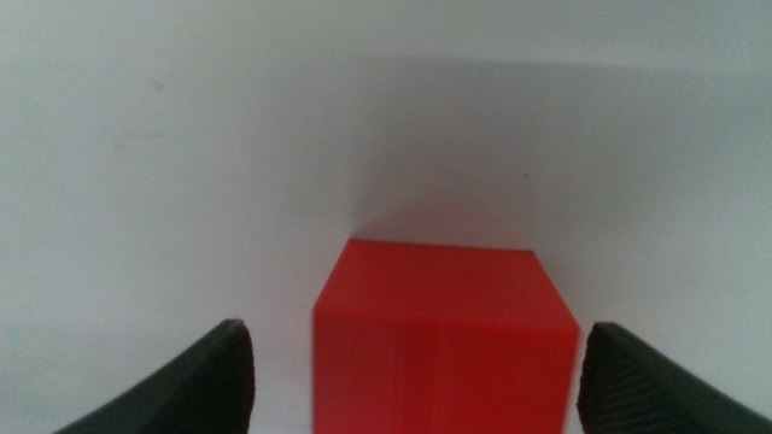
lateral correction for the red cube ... Right: 0.5 centimetres.
